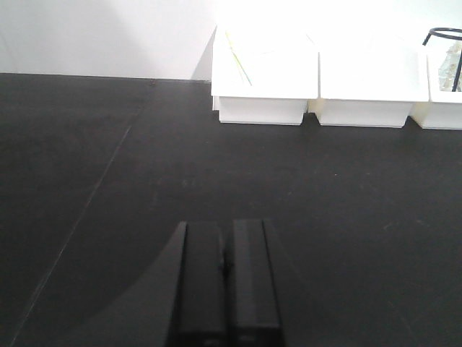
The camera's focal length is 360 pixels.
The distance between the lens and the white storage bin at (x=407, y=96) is 52 centimetres.
